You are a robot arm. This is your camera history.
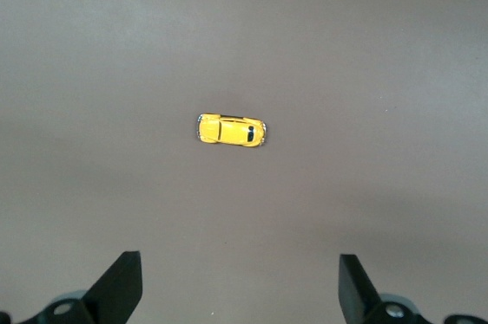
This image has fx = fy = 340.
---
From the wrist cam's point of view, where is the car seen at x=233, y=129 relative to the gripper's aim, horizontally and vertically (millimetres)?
36 millimetres left / 32 millimetres up
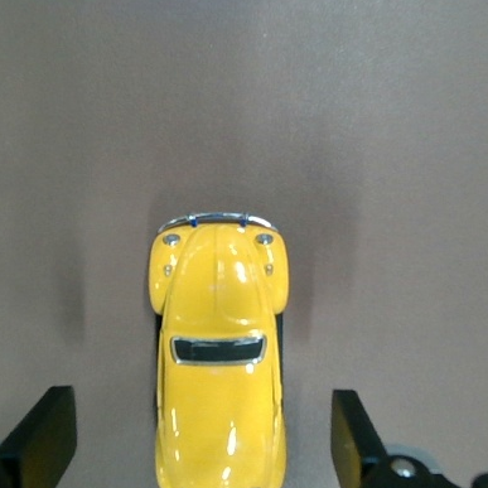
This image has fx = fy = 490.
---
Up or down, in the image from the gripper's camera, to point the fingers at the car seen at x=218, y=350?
up
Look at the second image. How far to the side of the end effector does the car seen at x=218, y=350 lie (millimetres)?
4 millimetres right
